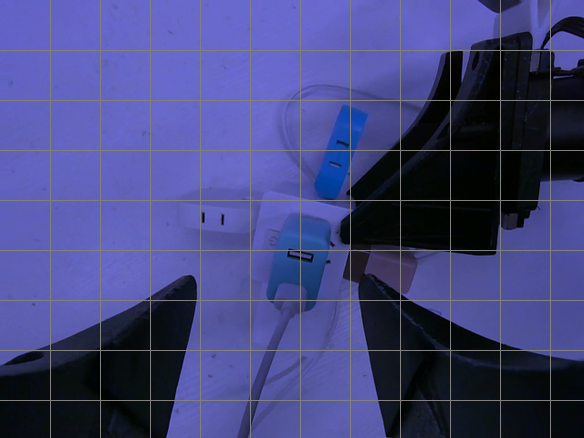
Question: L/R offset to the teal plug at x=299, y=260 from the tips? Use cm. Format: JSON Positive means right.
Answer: {"right_cm": 0.9}

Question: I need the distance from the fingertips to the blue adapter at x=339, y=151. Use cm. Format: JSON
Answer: {"answer_cm": 9.1}

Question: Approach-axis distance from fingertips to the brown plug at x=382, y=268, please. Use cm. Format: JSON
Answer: {"answer_cm": 4.7}

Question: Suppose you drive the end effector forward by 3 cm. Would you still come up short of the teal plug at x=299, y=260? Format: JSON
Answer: {"answer": false}

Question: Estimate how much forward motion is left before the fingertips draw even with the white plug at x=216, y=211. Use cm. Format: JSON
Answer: {"answer_cm": 7.1}

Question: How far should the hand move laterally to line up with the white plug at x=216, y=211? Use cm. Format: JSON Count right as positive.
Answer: {"right_cm": -4.2}

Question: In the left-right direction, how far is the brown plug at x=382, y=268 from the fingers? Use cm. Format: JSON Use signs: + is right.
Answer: {"right_cm": 6.2}

